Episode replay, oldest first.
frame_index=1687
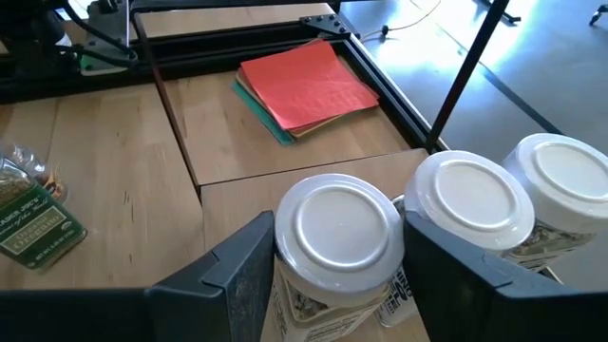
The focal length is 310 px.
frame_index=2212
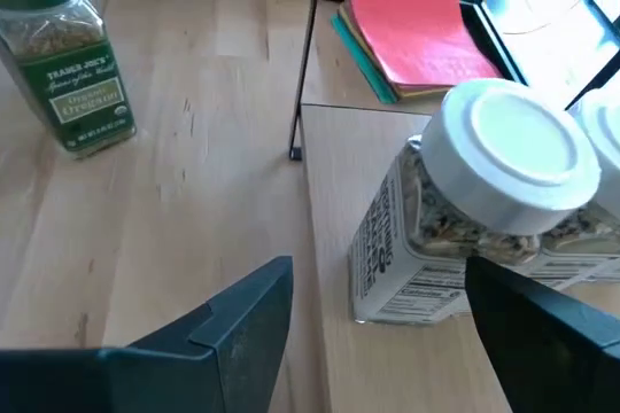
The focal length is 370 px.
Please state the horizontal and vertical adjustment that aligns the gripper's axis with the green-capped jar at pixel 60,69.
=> left: 15cm, up: 6cm
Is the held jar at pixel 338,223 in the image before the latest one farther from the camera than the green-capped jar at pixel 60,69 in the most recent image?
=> no
